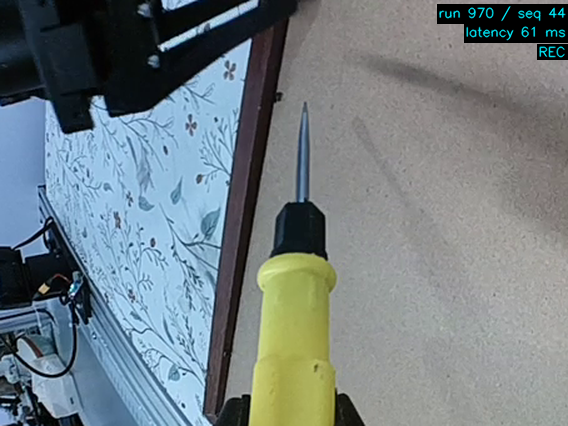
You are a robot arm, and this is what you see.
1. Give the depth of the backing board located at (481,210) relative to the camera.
13.3cm.
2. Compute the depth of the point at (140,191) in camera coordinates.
34.7cm.
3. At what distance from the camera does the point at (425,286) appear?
15.3cm.
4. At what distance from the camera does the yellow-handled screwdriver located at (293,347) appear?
8.3cm.
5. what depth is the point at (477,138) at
12.9cm.
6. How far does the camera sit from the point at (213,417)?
29.3cm.
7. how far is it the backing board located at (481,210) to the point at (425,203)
2.2cm.
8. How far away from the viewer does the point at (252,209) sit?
22.0cm.
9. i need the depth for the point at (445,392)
15.1cm.
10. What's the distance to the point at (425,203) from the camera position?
14.8cm.
